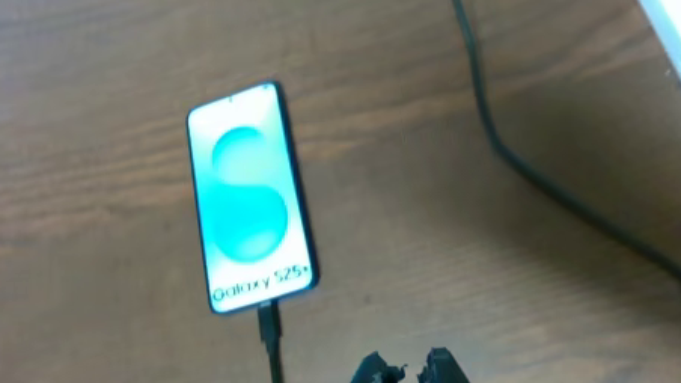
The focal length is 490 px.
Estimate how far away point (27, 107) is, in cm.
40.3
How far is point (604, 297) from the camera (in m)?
0.28
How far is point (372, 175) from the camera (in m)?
0.33
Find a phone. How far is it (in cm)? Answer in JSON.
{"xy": [250, 201], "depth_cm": 33.2}
